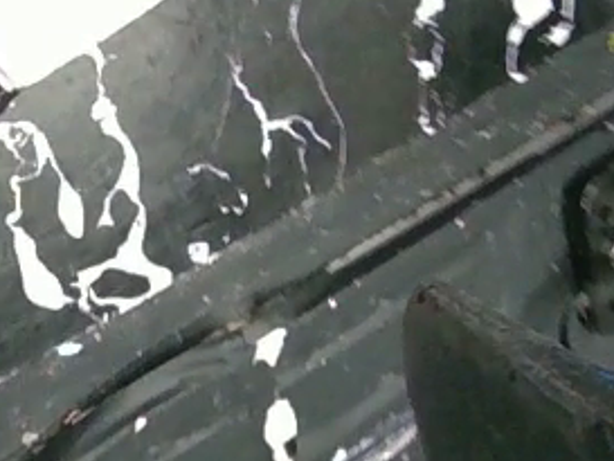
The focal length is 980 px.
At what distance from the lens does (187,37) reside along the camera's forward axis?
24.8 centimetres

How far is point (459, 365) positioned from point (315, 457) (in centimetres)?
20.8

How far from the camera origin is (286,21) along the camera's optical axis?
265mm

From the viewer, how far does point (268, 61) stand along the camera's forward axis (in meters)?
0.266

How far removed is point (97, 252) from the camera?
0.253m

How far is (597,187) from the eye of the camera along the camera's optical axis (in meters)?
0.362

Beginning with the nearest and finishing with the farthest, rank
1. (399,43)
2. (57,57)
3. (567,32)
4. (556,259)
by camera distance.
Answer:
(57,57), (399,43), (567,32), (556,259)

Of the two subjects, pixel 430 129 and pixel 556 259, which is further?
pixel 556 259

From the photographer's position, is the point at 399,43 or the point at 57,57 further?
the point at 399,43

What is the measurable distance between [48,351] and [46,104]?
0.068 metres

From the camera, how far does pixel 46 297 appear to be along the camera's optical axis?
0.249 m

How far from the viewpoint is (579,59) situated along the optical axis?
341 mm

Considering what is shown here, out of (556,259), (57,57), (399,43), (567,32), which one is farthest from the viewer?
(556,259)

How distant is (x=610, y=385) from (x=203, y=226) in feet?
0.579

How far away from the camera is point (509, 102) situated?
1.078 ft

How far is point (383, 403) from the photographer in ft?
1.124

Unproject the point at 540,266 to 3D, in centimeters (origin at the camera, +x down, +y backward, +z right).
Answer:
(1.2, -36.8, 8.2)

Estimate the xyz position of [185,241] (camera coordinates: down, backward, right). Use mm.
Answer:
(3, -269, -34)

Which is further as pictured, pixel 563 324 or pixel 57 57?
pixel 563 324

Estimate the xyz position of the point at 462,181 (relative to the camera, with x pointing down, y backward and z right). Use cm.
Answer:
(-1.7, -32.8, 4.9)

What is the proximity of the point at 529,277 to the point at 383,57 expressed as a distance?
0.382ft

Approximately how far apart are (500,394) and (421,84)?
19.6 cm

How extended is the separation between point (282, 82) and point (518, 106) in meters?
0.096
